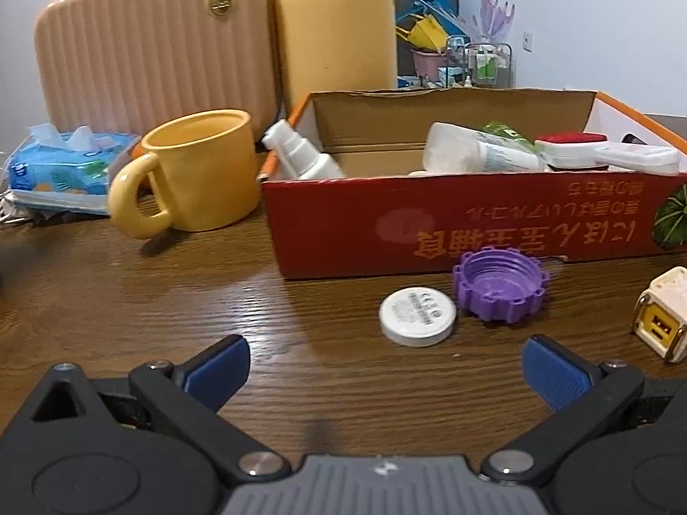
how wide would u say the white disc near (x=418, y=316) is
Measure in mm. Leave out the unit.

41

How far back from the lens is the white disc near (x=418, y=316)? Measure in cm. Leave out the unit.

22

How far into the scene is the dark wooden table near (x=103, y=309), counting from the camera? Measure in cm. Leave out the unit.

24

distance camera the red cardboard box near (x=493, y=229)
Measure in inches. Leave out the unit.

10

